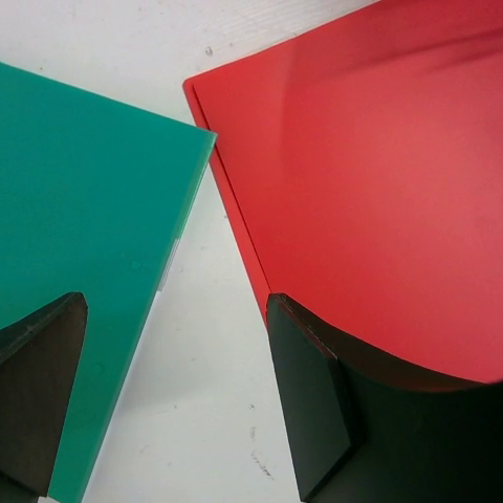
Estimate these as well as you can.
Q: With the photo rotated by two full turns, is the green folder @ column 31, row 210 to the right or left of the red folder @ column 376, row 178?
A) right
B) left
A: B)
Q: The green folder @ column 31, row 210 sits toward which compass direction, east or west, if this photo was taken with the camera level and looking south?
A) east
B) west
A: A)
